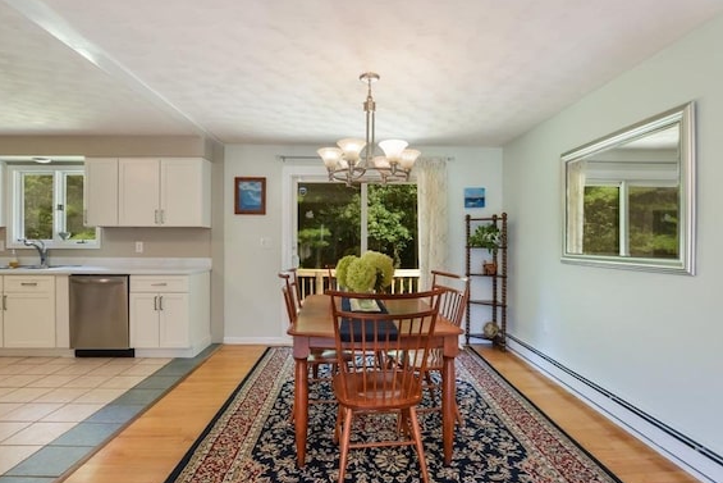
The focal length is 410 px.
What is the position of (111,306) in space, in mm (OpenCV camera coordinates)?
(-2449, 640, 3959)

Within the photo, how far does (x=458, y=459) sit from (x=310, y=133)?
315 cm

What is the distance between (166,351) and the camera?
4058mm

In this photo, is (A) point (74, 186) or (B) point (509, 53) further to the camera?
(A) point (74, 186)

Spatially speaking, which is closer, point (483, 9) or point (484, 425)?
point (483, 9)

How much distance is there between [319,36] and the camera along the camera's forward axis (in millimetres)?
2206

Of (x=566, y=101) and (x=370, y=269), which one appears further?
(x=566, y=101)

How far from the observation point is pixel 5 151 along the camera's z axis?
13.9ft

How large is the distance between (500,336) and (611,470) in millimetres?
2354

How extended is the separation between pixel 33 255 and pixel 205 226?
2.00 metres

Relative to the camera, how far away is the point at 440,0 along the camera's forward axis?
1877 millimetres

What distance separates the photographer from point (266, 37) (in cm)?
222

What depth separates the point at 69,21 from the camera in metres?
2.07

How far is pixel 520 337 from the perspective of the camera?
14.0 feet

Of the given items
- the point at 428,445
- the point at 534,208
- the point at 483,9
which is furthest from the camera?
the point at 534,208

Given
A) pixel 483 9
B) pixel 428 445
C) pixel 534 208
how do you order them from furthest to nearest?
1. pixel 534 208
2. pixel 428 445
3. pixel 483 9

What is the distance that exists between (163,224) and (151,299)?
80cm

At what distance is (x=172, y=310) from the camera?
399 centimetres

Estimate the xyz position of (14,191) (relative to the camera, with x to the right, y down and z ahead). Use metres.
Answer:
(-3.89, -0.56, 4.51)

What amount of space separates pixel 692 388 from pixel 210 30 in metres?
3.17

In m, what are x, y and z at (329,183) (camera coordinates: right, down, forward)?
(-0.38, -0.67, 4.76)

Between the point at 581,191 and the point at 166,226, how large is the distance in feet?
12.9

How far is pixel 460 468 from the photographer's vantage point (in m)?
2.12
